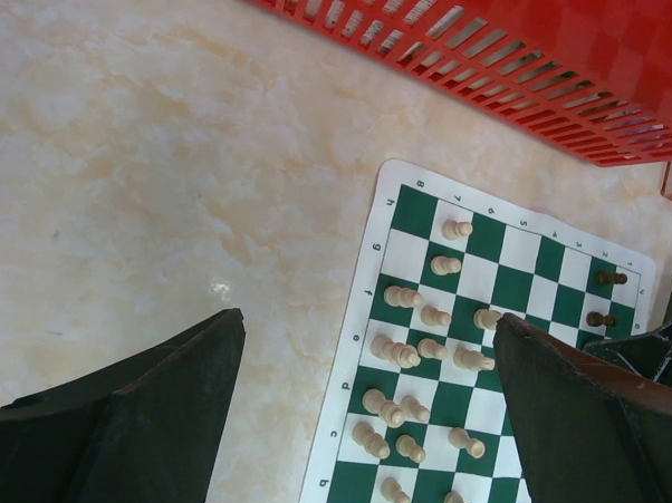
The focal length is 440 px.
So that the arms' paths don't cross, which object should the left-hand arm in the image handle, the cream turned chessmen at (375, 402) or the dark pawn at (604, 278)?
the cream turned chessmen
Suppose the image is rotated so its left edge becomes the top edge. Would the cream turned chessmen be below or above the dark pawn?
above
For a narrow frame that holds only half the photo, right or left, which half should go in so the part of the board at (529, 267) is excluded?
left
